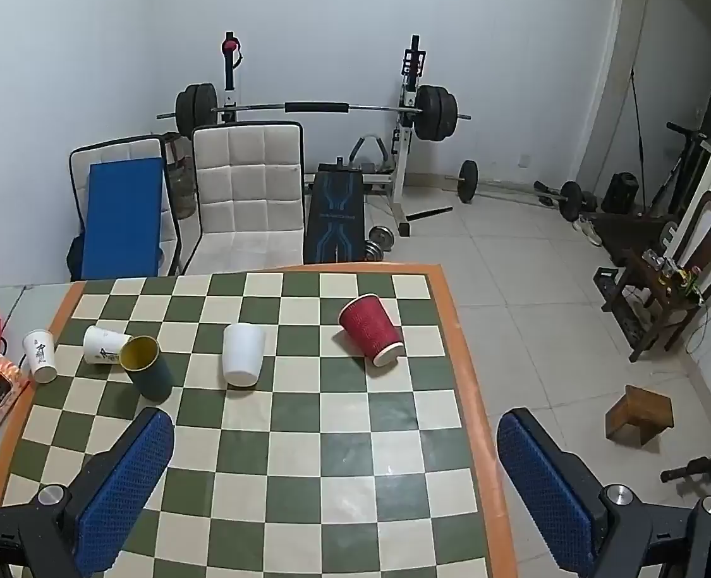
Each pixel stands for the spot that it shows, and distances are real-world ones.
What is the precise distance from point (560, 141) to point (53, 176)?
3.11 m

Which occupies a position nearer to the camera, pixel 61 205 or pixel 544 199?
pixel 61 205

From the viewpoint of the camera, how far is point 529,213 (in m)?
2.62

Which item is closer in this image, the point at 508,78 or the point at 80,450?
the point at 80,450

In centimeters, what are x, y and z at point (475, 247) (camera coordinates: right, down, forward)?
(71.3, -24.7, 223.1)

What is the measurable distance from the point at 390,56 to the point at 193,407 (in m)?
2.21

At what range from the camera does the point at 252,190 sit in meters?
1.36

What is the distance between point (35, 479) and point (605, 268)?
9.111ft

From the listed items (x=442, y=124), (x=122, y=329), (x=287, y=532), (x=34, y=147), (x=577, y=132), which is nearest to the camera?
(x=287, y=532)

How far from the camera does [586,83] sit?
7.174ft

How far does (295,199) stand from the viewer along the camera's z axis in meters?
1.39

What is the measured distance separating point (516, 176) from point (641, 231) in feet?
3.86

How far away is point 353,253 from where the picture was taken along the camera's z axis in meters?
1.85

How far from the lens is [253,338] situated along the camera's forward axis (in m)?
0.63

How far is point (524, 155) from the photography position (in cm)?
260.9

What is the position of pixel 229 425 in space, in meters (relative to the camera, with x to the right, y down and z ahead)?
(-0.201, 0.219, 0.574)

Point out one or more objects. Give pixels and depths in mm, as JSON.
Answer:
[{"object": "wooden block", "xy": [639, 413], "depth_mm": 1212}]

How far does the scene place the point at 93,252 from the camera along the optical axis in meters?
1.12
